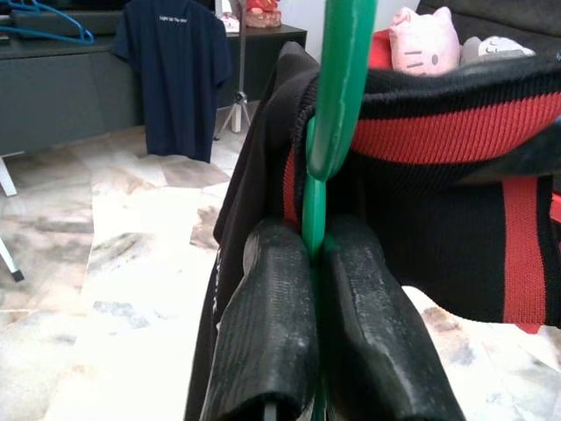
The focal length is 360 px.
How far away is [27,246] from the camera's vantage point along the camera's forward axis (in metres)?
1.171

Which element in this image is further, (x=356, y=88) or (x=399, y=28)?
(x=399, y=28)

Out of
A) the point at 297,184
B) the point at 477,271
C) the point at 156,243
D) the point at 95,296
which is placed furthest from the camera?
the point at 156,243

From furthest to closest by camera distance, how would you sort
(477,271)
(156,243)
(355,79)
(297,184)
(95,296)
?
(156,243)
(95,296)
(477,271)
(297,184)
(355,79)

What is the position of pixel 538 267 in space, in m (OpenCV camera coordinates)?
(0.085, 0.020, 0.119)

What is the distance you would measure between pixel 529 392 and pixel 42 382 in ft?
4.201

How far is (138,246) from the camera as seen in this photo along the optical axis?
121.7cm

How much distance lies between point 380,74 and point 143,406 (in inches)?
38.69

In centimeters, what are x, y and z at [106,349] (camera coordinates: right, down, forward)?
(-48.5, 37.5, 92.7)

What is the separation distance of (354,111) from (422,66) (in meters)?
1.527

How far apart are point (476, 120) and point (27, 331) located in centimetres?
120.1

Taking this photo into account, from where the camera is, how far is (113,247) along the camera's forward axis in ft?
3.932

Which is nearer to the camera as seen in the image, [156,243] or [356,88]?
[356,88]

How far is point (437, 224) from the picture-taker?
0.115 meters

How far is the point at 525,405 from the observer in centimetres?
94.6

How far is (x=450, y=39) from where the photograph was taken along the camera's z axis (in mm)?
1448

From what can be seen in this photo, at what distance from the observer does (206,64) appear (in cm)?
126.6

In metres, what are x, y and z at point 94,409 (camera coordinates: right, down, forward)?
(-0.461, 0.474, 0.823)

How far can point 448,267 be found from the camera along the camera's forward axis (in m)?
0.122

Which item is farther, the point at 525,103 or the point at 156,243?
the point at 156,243

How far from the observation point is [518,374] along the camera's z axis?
101.2cm

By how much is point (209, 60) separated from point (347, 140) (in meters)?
1.342

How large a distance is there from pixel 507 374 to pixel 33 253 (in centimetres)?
151.4
